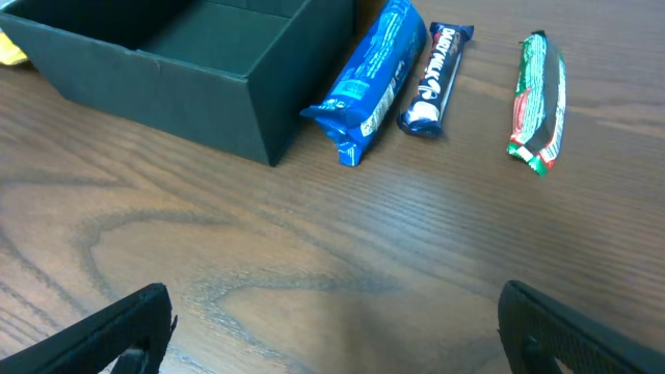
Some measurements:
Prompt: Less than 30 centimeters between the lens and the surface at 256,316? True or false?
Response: True

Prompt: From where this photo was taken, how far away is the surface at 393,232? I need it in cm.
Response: 21.5 centimeters

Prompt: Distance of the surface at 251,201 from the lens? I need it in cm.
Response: 23.1 centimeters

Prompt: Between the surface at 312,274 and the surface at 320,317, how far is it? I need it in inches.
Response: 1.0 inches

